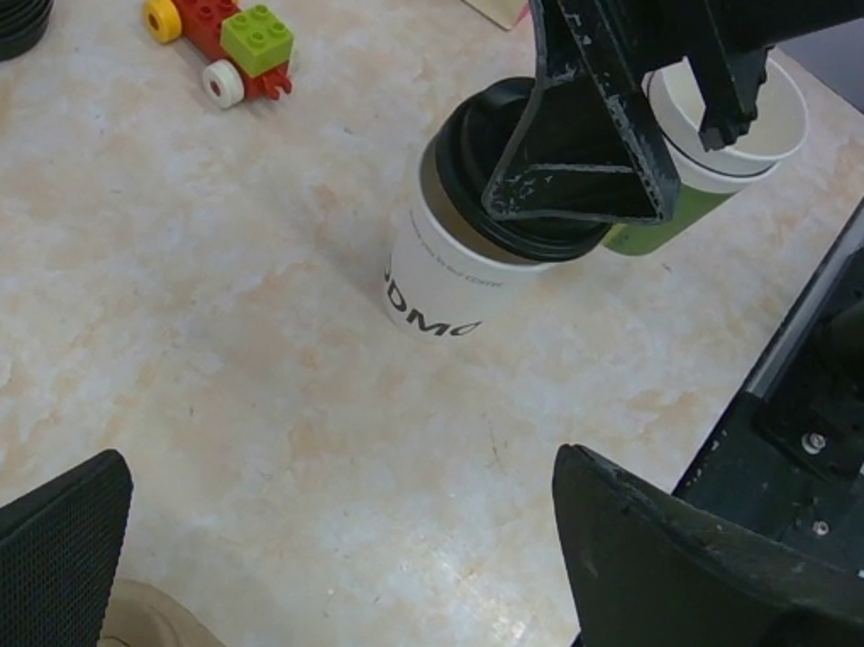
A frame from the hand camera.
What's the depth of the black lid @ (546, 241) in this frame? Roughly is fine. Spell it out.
thirty-two centimetres

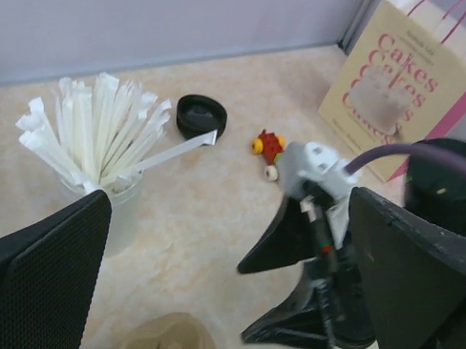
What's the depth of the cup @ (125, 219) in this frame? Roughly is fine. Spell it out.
fifty-three centimetres

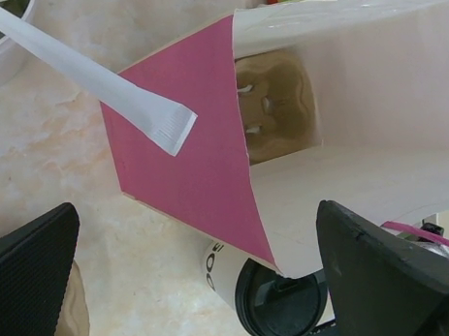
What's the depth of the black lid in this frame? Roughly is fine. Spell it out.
thirty-five centimetres

